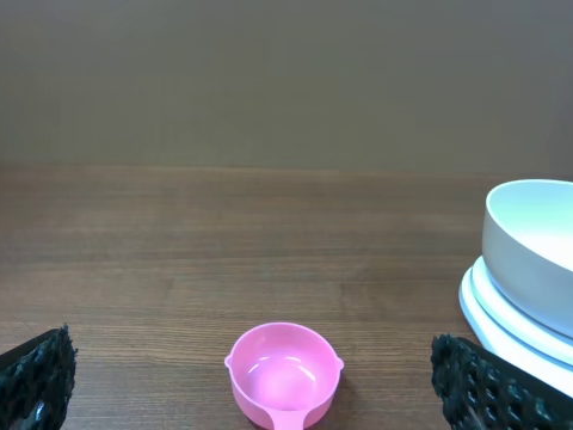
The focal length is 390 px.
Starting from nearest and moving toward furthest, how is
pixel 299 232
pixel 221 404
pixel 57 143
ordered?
pixel 221 404
pixel 299 232
pixel 57 143

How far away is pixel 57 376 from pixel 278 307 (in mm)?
276

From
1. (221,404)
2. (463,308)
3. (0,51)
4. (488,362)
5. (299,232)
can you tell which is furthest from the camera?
(0,51)

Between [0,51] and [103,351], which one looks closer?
[103,351]

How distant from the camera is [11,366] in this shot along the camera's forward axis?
0.225ft

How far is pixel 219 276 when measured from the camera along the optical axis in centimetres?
38.4

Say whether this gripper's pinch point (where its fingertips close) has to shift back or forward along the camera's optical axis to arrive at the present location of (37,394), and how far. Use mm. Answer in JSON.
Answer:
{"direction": "back", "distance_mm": 18}

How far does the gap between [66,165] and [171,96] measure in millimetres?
207

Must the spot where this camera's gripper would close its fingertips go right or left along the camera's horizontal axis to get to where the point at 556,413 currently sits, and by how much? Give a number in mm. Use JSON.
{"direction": "right", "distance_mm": 51}

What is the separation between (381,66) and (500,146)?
24.2 cm

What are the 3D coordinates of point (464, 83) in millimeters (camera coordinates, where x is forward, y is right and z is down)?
(577, 259, -192)

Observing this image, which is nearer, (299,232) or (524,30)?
(299,232)

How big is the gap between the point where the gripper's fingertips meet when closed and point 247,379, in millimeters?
200

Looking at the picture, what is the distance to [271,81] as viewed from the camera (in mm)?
557

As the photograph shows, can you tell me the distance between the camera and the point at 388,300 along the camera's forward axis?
0.369 meters

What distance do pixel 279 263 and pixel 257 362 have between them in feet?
0.450

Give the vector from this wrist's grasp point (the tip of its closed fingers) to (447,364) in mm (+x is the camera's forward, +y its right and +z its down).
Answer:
(5, 47, 4)

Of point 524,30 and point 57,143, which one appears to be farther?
point 57,143

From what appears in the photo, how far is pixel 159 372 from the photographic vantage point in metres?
0.282

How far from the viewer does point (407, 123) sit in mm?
603

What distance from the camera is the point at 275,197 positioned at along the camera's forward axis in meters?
0.538

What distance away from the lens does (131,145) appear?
0.591 meters

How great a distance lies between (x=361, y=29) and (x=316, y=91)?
9.9 cm

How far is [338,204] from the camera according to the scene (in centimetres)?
53.1

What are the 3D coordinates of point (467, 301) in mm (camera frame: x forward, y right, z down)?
(348, 158, 76)

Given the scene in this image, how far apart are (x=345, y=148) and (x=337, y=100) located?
7.7 centimetres

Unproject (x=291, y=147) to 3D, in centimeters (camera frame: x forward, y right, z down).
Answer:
(61.0, 0.7, -10.6)
